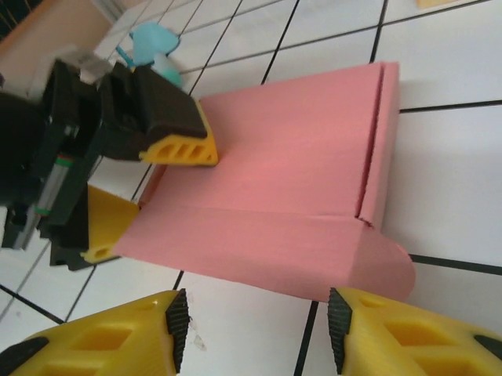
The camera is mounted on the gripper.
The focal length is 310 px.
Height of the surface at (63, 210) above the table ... 9 centimeters.
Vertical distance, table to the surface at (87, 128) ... 11 centimeters.
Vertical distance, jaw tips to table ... 8 centimeters.
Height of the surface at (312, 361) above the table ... 0 centimeters.
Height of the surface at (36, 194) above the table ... 11 centimeters.
